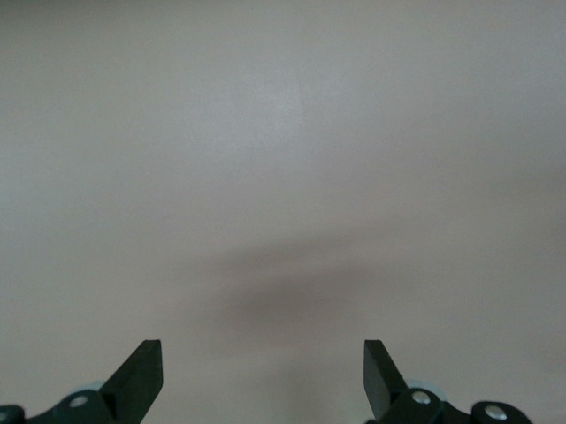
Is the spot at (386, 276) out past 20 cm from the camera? Yes.
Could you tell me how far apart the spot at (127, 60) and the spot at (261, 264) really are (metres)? 0.383 m.
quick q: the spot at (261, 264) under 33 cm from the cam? No.
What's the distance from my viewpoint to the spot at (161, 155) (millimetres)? 545 mm.
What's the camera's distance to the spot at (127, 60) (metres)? 0.523 m.
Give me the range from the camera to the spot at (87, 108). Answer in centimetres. 53.3 cm.
